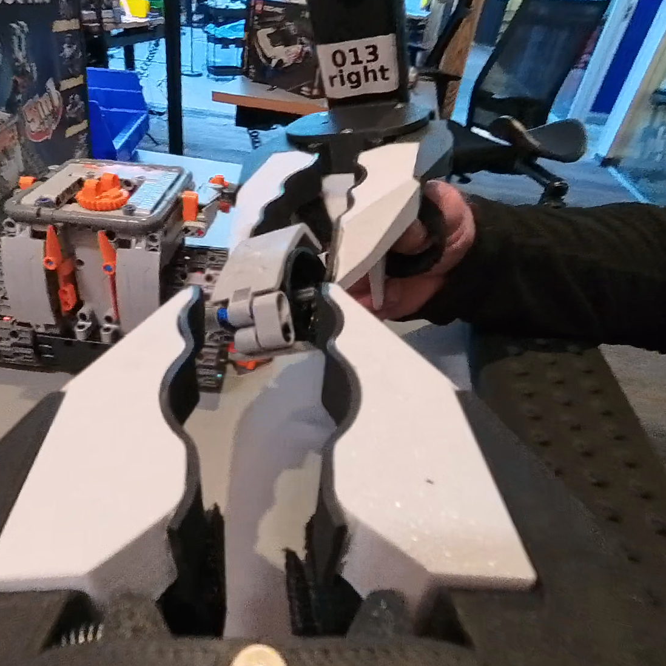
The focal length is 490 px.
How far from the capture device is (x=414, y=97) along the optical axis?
190.1 cm

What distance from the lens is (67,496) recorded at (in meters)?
0.067

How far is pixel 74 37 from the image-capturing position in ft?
1.422

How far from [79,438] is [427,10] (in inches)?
224.98

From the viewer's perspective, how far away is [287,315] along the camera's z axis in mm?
136

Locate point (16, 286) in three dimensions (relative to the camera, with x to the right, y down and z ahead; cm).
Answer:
(-18.1, -2.7, 25.6)

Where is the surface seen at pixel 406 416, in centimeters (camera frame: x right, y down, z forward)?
(1.2, 1.5, 9.0)

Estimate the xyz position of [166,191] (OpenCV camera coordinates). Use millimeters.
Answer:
(-101, -85, 282)

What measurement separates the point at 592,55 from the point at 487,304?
5.202 metres

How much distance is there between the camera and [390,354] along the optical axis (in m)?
0.106

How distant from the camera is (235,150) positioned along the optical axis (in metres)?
3.168

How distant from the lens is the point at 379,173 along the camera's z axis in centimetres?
20.3

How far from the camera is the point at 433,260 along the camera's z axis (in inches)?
9.27

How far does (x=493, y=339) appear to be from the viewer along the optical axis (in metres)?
0.396
